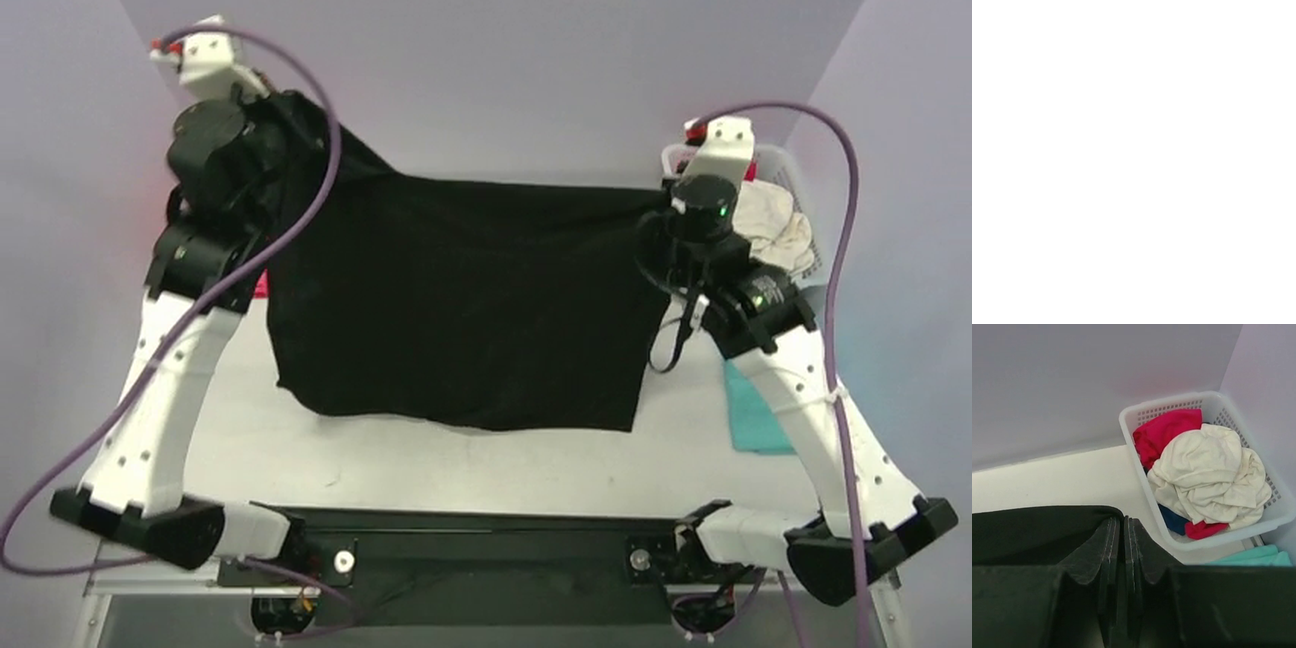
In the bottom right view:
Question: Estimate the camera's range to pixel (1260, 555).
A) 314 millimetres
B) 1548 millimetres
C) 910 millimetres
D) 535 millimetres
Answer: D)

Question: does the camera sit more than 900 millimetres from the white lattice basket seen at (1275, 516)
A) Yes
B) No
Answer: B)

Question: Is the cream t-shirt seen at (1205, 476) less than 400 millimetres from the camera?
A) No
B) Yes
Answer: A)

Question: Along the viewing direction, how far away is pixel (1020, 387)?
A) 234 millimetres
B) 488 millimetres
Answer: B)

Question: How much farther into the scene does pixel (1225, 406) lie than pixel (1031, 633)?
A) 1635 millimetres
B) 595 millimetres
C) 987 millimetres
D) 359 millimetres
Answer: B)

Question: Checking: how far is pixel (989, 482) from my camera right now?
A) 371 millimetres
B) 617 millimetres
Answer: B)

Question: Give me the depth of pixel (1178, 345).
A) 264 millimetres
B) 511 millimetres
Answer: B)

